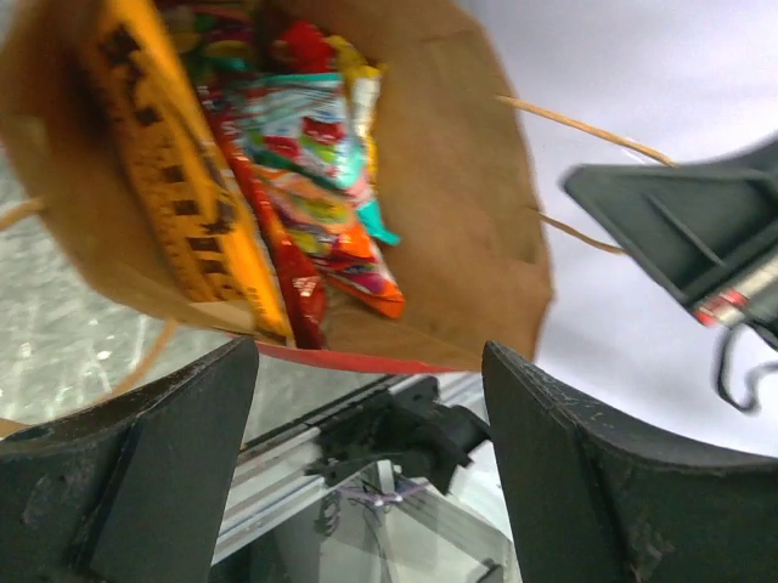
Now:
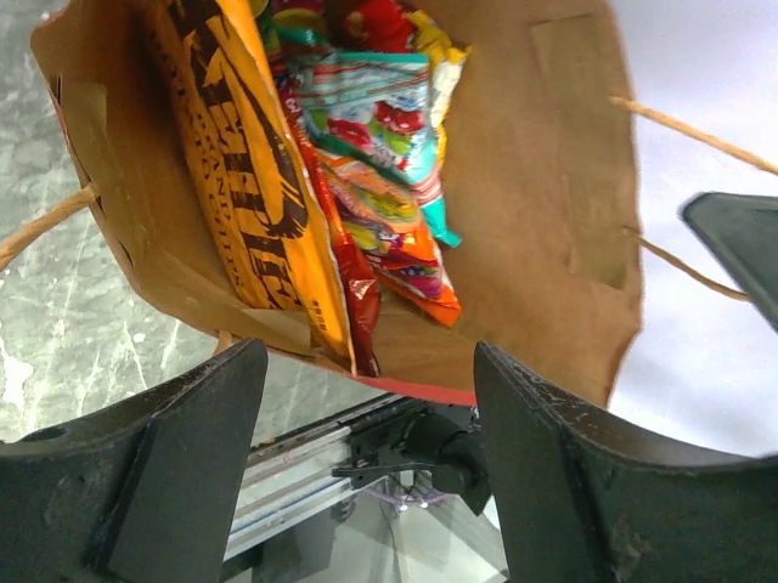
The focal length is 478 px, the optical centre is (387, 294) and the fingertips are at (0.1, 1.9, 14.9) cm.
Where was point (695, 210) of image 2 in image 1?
[572, 181]
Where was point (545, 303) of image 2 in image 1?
[476, 286]
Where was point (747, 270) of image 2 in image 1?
[617, 227]
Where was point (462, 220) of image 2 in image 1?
[399, 220]
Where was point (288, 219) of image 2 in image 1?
[222, 218]
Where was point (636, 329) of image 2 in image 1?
[549, 298]
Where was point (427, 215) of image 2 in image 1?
[362, 216]
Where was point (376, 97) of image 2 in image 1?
[300, 113]
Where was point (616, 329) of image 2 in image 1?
[535, 301]
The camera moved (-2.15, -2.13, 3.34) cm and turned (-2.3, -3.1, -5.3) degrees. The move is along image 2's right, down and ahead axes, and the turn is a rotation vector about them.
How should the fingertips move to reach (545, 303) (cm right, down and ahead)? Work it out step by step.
Same point in image 1: (476, 286)
Lens distortion: small
With the camera's turn undone = (476, 286) rotated by (2.3, 3.1, 5.3) degrees = (504, 276)
Parallax in x = 504 − 545 = -41 px
Pixels from centre = 504 − 387 = 117 px
Depth = (focal length × move right − pixels from centre × move ahead) ÷ parallax = (478 × (-2.15) − 117 × 3.34) ÷ (-41) = (-1027.7 − 390.78) ÷ (-41) = -1418.48 ÷ (-41) = 34.6 cm
Right of the camera = (x − centre x) × depth ÷ focal length = (545 − 387) × 34.6 ÷ 478 = 11.4 cm
Down from the camera = (y − centre y) × depth ÷ focal length = (303 − 294) × 34.6 ÷ 478 = 0.7 cm
From the fingertips = (right, down, depth) − fingertips = (11.4, 0.7, 34.6) − (0.1, 1.9, 14.9) = (11.3, -1.2, 19.7) cm
Would the fingertips close on that exact spot? no
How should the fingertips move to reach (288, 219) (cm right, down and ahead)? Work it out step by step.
Same point in image 1: (222, 218)
Lens distortion: small
With the camera's turn undone = (222, 218) rotated by (2.3, 3.1, 5.3) degrees = (258, 186)
Parallax in y = 186 − 219 = -33 px
Pixels from centre = 186 − 294 = -108 px
Depth = (focal length × move down − pixels from centre × move ahead) ÷ parallax = (478 × (-2.13) − (-108) × 3.34) ÷ (-33) = (-1018.14 − (-360.72)) ÷ (-33) = -657.42 ÷ (-33) = 19.9 cm
Right of the camera = (x − centre x) × depth ÷ focal length = (288 − 387) × 19.9 ÷ 478 = -4.1 cm
Down from the camera = (y − centre y) × depth ÷ focal length = (219 − 294) × 19.9 ÷ 478 = -3.1 cm
From the fingertips = (right, down, depth) − fingertips = (-4.1, -3.1, 19.9) − (0.1, 1.9, 14.9) = (-4.2, -5.0, 5.0) cm
Would the fingertips close on that exact spot? no
